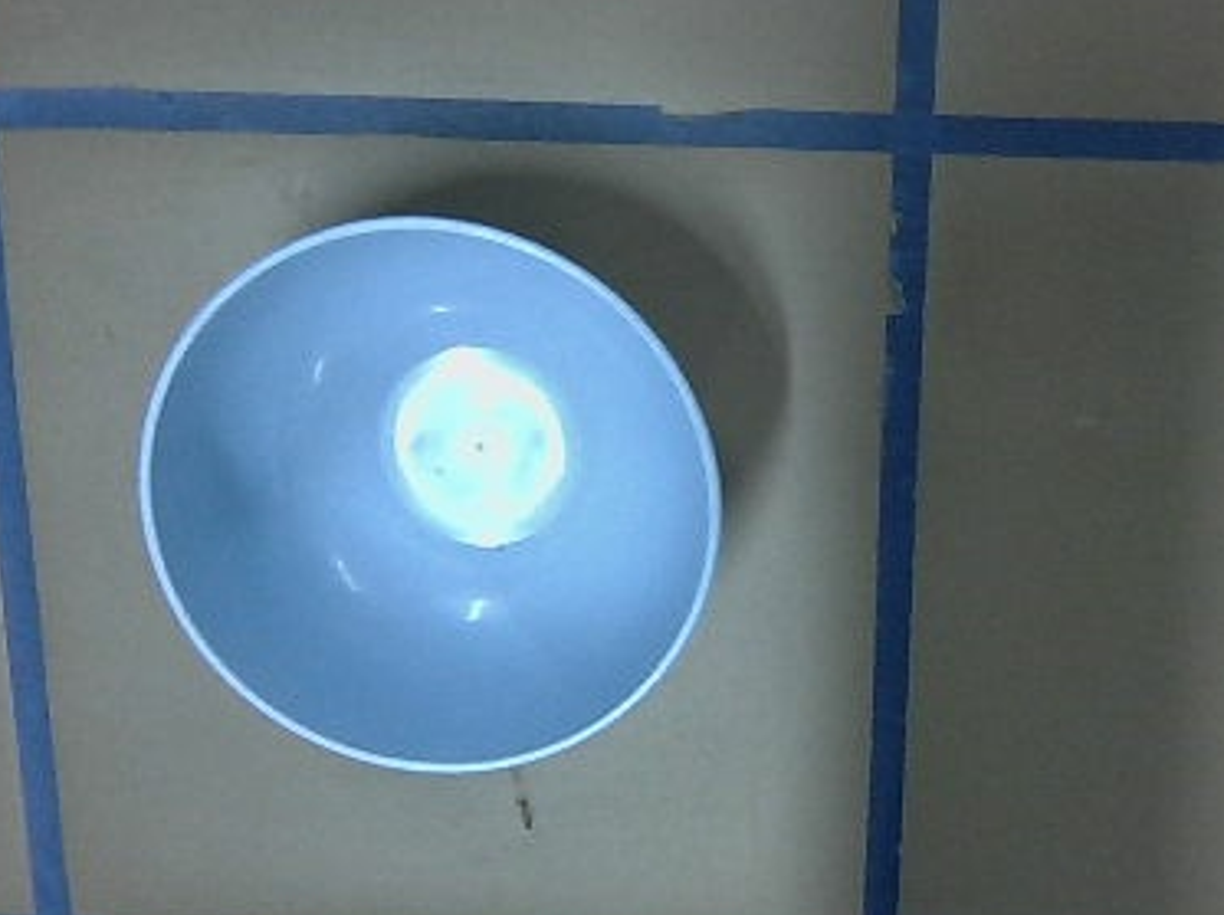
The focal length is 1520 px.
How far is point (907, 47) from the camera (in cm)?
38.0
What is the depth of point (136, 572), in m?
0.420
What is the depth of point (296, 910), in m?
0.445
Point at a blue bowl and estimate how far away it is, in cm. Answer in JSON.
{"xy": [428, 464], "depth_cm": 40.8}
